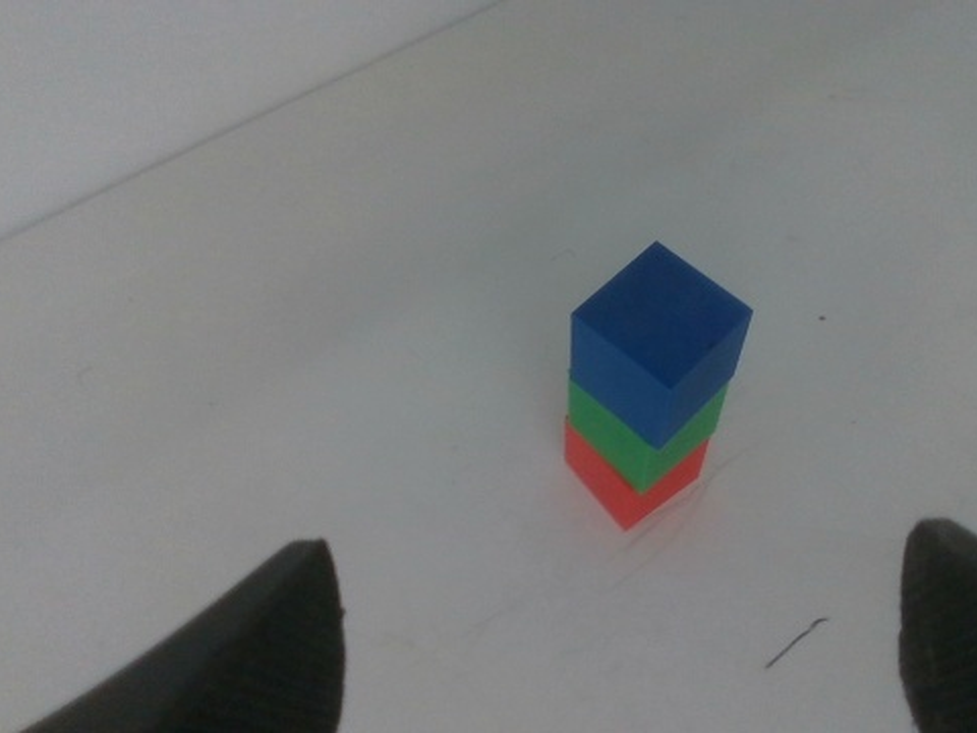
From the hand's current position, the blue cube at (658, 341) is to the right.
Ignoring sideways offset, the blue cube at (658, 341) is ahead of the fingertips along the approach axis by 0.222m.
